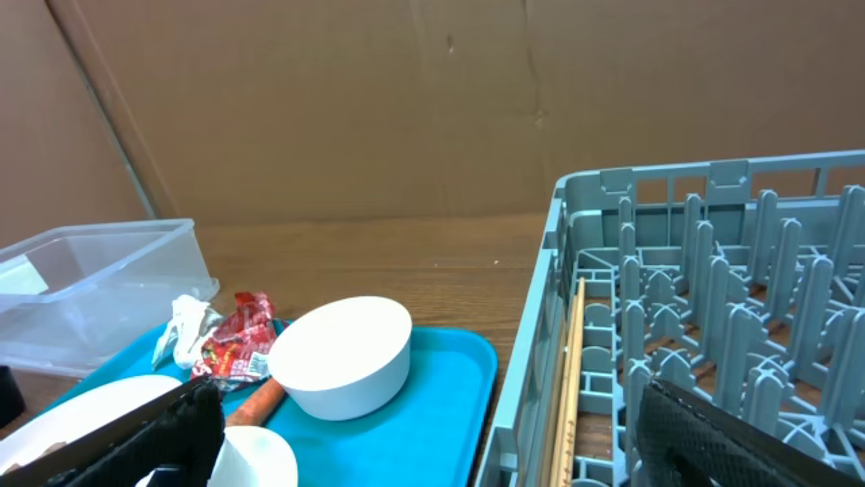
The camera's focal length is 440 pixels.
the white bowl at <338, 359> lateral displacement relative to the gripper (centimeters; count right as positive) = -8
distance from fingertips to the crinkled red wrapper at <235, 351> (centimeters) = 38
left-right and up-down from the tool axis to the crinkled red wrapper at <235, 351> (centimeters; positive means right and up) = -19, -20
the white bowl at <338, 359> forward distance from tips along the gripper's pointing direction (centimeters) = 24
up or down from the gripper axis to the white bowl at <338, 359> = down
